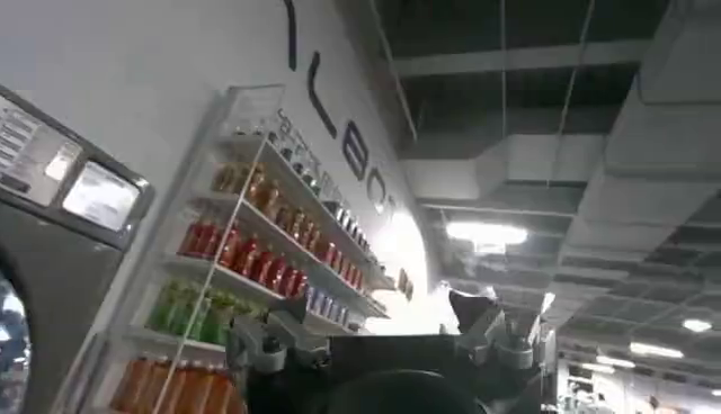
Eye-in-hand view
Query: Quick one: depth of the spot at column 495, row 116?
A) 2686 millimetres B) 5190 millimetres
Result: B
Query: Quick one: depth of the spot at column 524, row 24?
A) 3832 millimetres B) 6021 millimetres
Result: A
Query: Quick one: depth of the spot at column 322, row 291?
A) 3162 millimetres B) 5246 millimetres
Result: A
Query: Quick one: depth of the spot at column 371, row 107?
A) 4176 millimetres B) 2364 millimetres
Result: A
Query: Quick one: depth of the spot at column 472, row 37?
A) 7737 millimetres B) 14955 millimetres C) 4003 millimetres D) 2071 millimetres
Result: C
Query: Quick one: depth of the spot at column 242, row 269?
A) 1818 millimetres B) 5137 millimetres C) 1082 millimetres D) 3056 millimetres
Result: A
